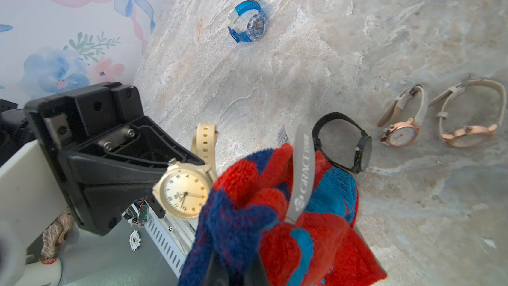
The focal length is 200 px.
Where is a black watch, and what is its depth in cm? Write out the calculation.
Position in the image: (363, 149)
Opposite edges: (316, 122), (368, 162)
Apparent span = √((368 - 316)² + (162 - 122)²) = 66 px
Real span ≈ 8.0 cm
Depth = focal length · real span / apparent span = 200 · 8.0 / 66 = 24.2 cm
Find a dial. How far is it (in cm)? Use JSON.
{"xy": [183, 194], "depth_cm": 11.8}
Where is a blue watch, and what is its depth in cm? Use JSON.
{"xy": [250, 23], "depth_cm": 34.6}
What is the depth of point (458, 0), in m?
0.231
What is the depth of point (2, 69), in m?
0.454
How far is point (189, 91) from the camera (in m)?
0.457
